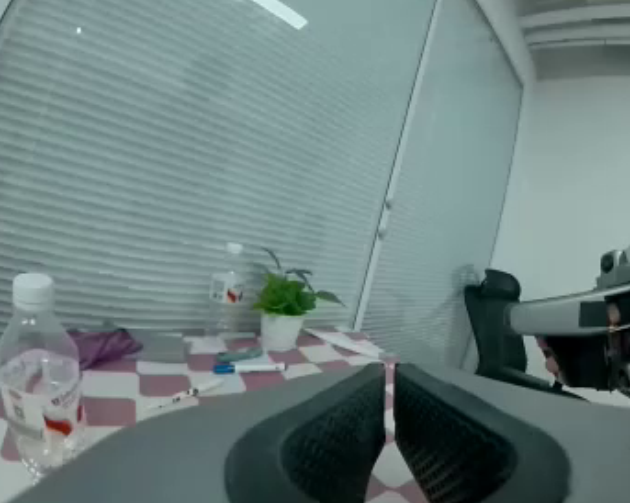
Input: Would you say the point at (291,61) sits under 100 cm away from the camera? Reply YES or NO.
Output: YES.
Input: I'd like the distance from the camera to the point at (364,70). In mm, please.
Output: It's roughly 771 mm from the lens.
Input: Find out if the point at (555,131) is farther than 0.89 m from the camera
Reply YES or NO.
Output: YES.
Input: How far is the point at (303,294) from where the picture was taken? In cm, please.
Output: It's roughly 69.0 cm from the lens.
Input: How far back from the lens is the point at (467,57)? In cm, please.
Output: 101.8 cm.
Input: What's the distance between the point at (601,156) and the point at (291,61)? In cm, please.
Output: roughly 185.5 cm
